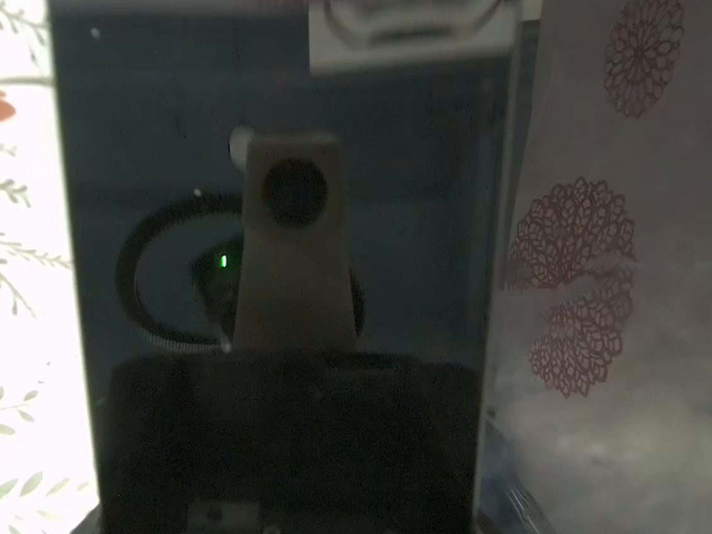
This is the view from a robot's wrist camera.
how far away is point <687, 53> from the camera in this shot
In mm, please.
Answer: I'd say 99 mm.
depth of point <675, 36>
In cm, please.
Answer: 9.8 cm.
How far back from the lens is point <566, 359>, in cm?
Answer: The camera is 10.3 cm from point <566, 359>.
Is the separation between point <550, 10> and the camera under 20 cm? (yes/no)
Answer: Yes.
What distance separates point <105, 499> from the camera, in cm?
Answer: It's about 6.8 cm away.
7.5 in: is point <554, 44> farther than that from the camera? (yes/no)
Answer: No.
